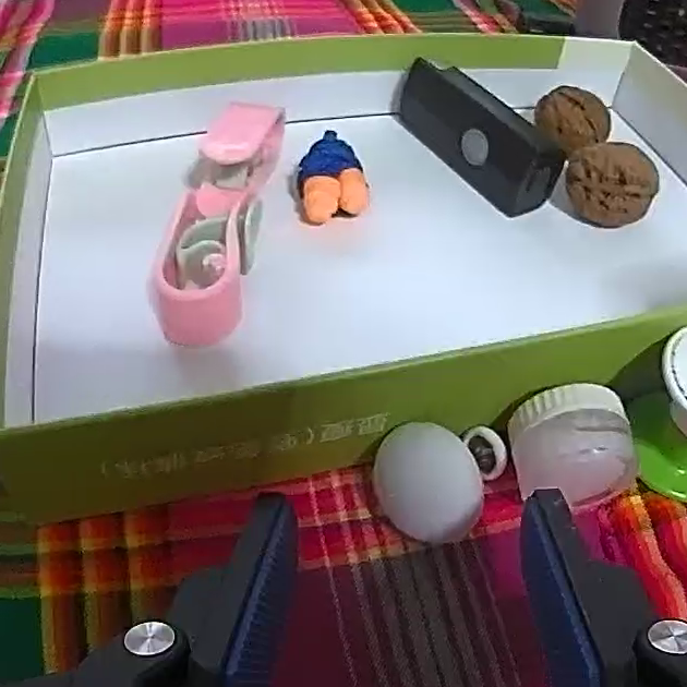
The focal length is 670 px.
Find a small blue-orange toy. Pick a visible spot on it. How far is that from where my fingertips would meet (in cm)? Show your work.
Where the fingertips would meet: at (406, 512), depth ≈ 13.1 cm
Small blue-orange toy: at (330, 173), depth ≈ 19.9 cm
Forward = object depth - fingertip depth = 19.9 - 13.1 = 6.8 cm
Right of the fingertips ≈ -2.3 cm
Down from the fingertips ≈ -8.4 cm
Distance = √(forward² + right² + down²) = √(6.8² + (-2.3)² + (-8.4)²) = 11.0 cm
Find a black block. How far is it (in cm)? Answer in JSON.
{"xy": [478, 135], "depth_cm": 21.4}
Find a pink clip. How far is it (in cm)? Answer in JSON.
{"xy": [206, 241], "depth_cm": 16.9}
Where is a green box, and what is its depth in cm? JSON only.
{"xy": [233, 454], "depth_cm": 12.8}
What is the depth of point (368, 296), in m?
0.185
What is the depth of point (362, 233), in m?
0.202
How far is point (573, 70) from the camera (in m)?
0.260
